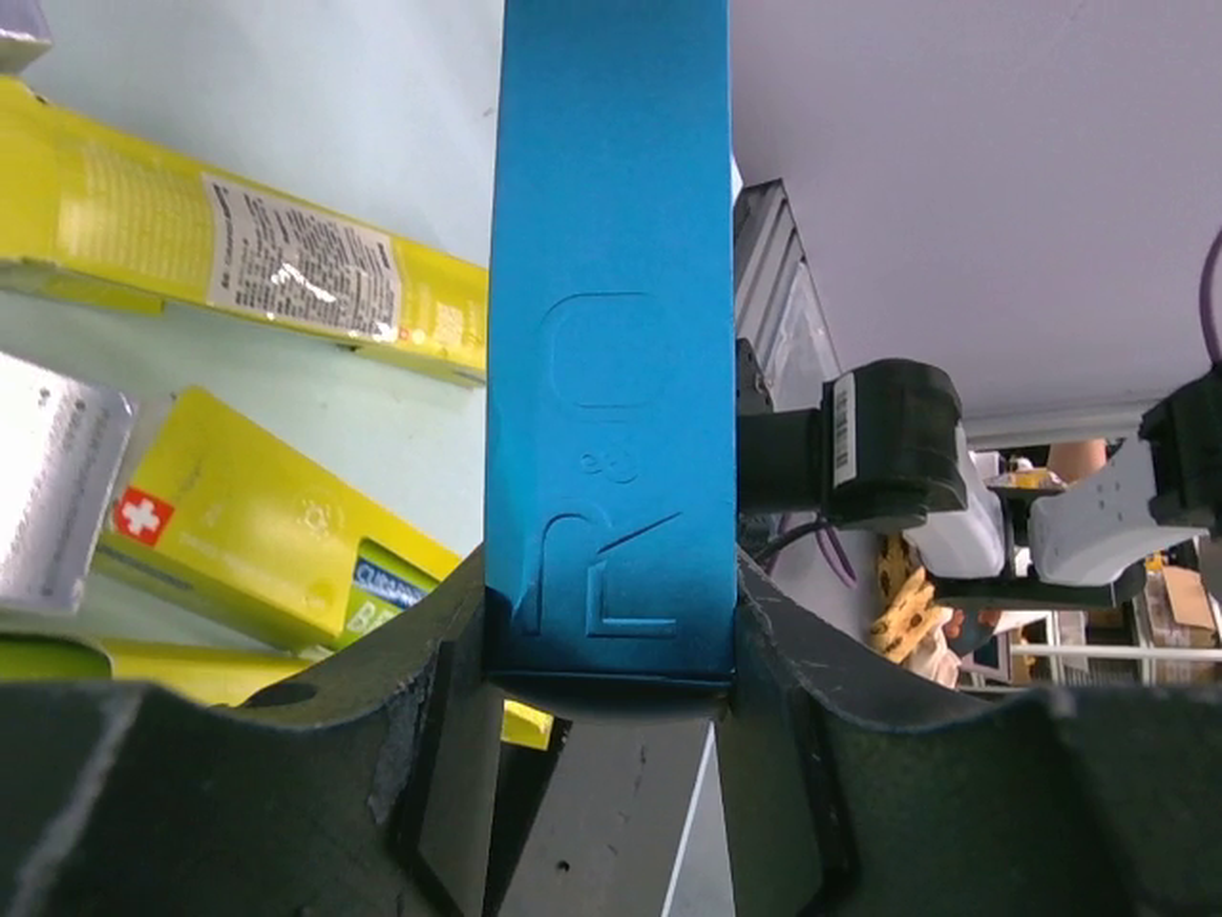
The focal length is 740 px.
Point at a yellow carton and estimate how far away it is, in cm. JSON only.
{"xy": [226, 524], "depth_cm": 16.3}
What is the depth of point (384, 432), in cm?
24.8
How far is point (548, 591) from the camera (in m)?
0.115
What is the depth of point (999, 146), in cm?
58.9
